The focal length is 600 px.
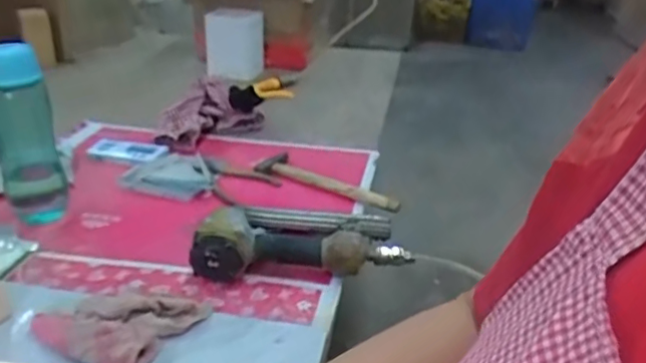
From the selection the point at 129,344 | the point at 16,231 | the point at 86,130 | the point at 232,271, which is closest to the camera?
the point at 129,344

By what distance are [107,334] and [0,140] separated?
52.1 cm

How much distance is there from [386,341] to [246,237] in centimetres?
35.8

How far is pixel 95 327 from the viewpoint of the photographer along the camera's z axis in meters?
0.565

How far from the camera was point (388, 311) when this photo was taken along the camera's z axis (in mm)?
1729

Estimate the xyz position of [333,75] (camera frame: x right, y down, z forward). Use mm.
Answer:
(25, -255, 1439)

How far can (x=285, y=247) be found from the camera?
71.9 centimetres

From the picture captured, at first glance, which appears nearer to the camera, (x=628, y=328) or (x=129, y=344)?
(x=628, y=328)

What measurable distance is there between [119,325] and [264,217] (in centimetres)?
26.0

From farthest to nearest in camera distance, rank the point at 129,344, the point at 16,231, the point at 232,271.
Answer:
1. the point at 16,231
2. the point at 232,271
3. the point at 129,344

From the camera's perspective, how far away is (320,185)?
92.3 centimetres

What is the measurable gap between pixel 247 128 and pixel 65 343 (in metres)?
0.633

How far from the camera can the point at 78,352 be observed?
545 millimetres

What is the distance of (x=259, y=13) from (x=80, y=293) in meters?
1.010

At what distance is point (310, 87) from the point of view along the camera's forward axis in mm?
1386

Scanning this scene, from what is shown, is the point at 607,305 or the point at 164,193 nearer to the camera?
the point at 607,305

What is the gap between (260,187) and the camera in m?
0.916

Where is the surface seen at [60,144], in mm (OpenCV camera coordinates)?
(-454, -63, 1035)

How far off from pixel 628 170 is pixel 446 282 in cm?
165.2

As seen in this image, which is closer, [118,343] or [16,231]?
[118,343]

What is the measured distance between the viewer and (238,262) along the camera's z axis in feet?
2.241

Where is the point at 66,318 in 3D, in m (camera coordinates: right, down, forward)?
(-0.250, 0.134, 0.584)

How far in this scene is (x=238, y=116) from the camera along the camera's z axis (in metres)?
1.121
